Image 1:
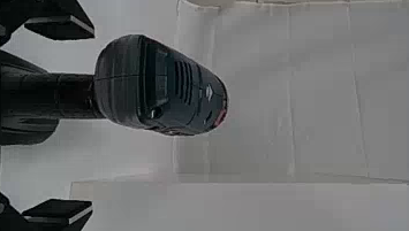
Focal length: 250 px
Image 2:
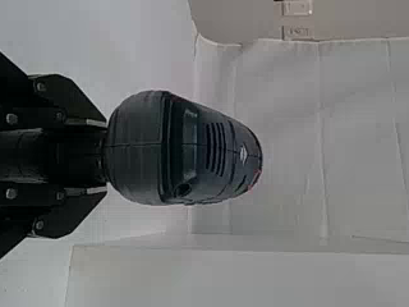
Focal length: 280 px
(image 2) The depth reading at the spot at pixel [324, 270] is 0.24m.
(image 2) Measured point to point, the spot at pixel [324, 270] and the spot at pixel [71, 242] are 0.24m apart.
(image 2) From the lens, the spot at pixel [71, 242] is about 0.27m away.
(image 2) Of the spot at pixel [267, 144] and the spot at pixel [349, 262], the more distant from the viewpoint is the spot at pixel [267, 144].
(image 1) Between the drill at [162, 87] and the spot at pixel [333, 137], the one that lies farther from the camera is the spot at pixel [333, 137].
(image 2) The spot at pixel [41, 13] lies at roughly 0.24m from the camera.
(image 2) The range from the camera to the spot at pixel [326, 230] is 0.78m.
